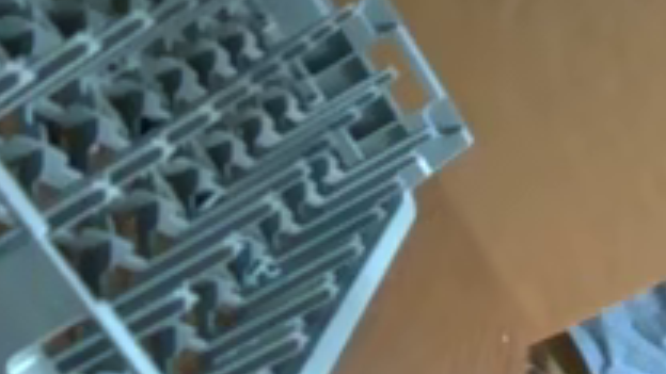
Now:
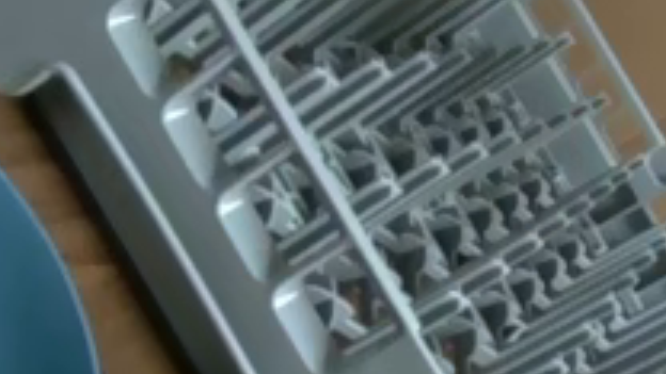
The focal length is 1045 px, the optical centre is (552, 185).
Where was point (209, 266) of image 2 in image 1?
out of view
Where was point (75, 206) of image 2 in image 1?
out of view
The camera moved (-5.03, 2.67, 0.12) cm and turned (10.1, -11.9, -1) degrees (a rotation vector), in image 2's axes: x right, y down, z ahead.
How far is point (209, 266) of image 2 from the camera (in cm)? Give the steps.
In image 1: out of view, so can't triangulate
Depth by eye ≈ 38.4 cm
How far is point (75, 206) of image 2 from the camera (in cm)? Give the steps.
In image 1: out of view, so can't triangulate
Depth by eye ≈ 40.3 cm
